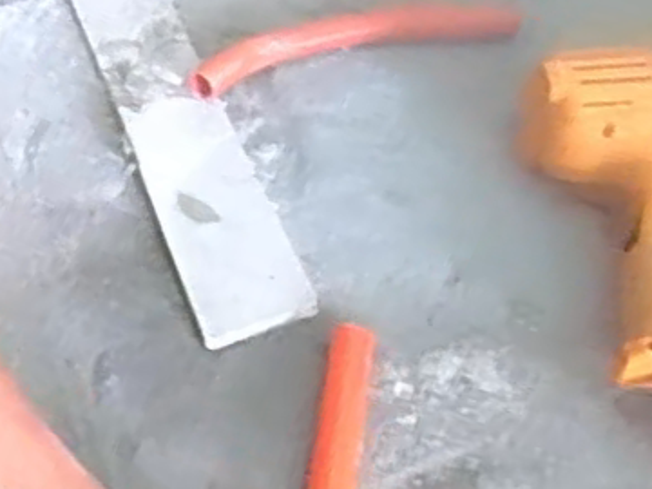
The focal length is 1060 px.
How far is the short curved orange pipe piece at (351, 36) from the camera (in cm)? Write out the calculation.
Opposite edges: (187, 80), (514, 13)
Physical span: about 20.9 cm
Apparent span = sqrt((514 - 187)^2 + (80 - 13)^2) = 334 px
Depth = focal length * physical span / apparent span = 1060 * 20.9 / 334 = 66.3 cm
